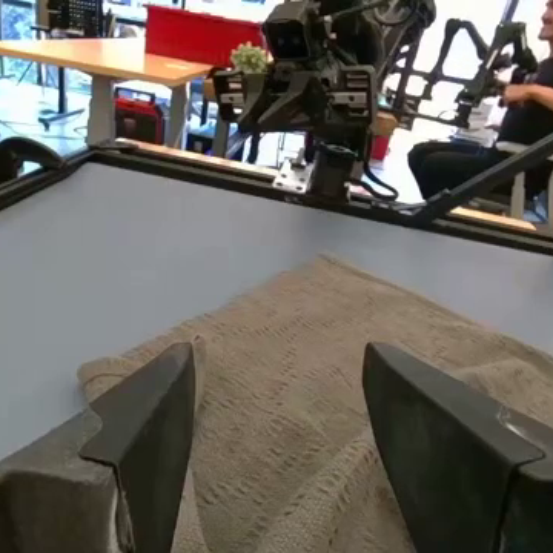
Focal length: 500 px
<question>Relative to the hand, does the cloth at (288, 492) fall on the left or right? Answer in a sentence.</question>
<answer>To bring the tool in line with the cloth at (288, 492), nudge it right.</answer>
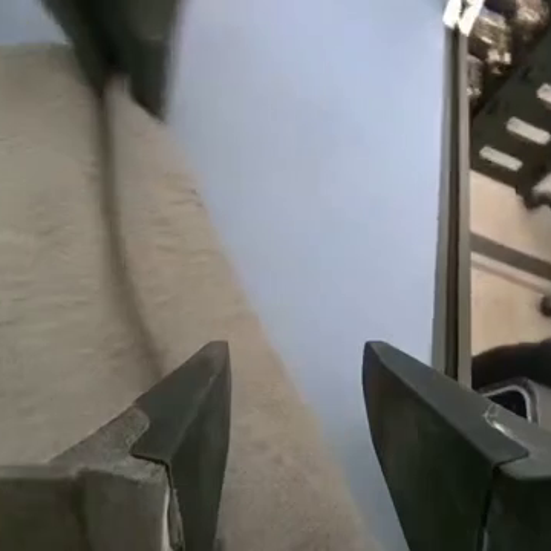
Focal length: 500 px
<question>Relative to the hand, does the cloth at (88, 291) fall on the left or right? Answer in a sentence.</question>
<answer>To bring the tool in line with the cloth at (88, 291), nudge it left.</answer>
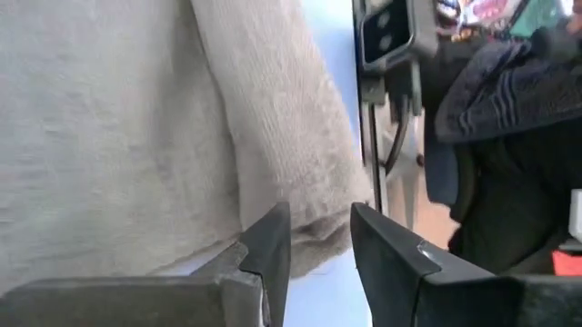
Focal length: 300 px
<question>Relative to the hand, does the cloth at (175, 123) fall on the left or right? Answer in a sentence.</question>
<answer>To bring the tool in line with the cloth at (175, 123), nudge it left.</answer>
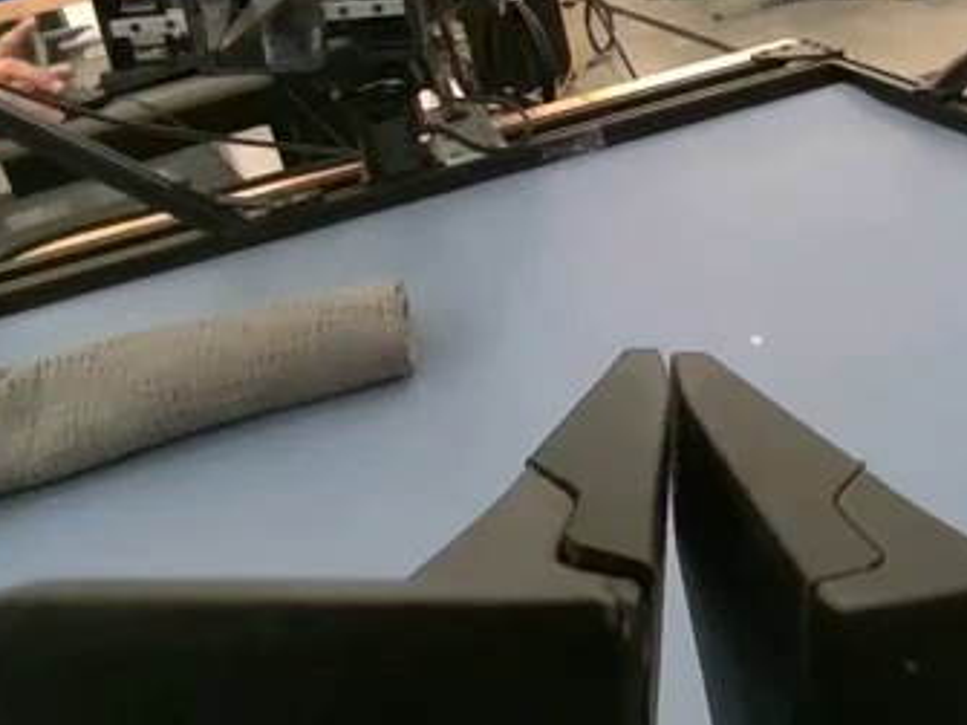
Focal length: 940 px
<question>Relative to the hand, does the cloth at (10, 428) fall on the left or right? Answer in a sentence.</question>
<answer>To bring the tool in line with the cloth at (10, 428), nudge it left.</answer>
